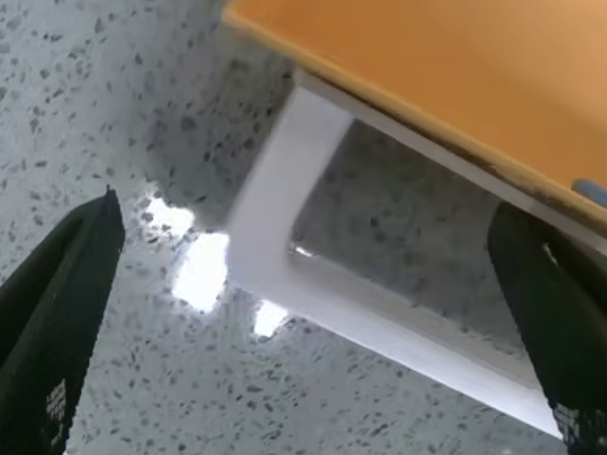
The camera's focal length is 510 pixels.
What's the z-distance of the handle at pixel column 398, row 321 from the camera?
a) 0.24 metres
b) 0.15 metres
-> b
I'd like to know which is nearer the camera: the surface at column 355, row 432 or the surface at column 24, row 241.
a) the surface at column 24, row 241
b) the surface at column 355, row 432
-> a
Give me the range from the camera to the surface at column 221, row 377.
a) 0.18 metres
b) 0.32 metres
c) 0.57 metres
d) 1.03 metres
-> a
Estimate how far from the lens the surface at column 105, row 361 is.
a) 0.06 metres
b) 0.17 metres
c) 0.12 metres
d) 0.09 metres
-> b
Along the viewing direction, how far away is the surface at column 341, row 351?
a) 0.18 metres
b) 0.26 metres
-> a
